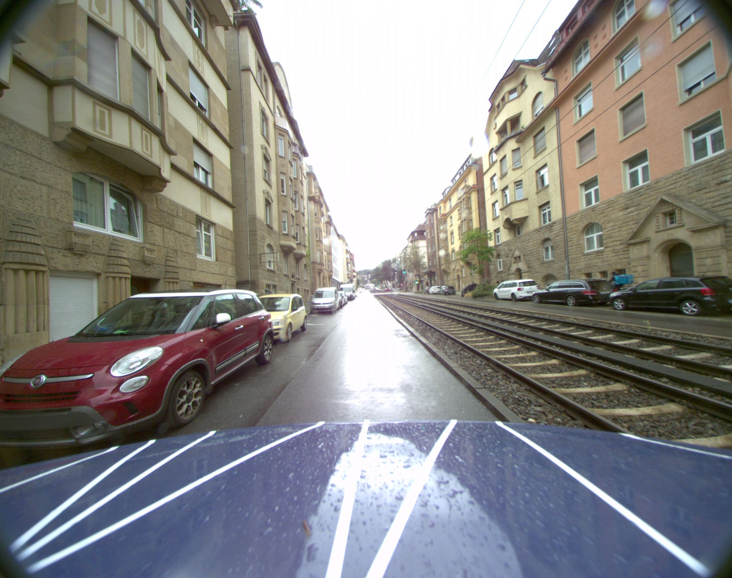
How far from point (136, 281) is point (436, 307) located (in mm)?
17393

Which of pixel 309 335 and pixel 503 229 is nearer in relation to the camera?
pixel 309 335

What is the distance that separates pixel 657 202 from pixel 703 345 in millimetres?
12787

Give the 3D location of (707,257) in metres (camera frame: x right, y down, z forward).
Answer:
(15.84, -1.59, 11.99)

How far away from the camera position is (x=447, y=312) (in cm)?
1502

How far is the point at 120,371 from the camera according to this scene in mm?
2589

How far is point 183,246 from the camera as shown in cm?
971

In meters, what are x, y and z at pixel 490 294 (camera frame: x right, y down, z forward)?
(12.42, 0.29, 25.88)

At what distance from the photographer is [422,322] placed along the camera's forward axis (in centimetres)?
1243

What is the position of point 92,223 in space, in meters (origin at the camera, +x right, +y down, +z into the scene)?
(-7.54, -1.86, 7.04)

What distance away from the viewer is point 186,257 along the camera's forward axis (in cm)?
985

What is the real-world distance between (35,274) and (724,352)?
14.1 meters

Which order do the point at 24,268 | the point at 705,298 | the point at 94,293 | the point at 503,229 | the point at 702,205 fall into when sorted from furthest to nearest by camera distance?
the point at 503,229 > the point at 702,205 > the point at 705,298 > the point at 94,293 > the point at 24,268

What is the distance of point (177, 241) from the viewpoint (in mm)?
9425

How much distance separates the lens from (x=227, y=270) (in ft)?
41.6

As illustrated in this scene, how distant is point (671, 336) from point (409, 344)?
647 centimetres

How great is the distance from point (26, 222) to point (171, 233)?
400cm

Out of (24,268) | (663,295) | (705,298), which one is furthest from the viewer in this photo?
(663,295)

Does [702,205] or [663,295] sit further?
[702,205]

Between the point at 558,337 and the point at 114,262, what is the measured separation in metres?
12.4

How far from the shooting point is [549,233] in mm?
22476

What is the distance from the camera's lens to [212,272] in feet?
37.6

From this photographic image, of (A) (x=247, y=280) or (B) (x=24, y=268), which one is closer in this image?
(B) (x=24, y=268)
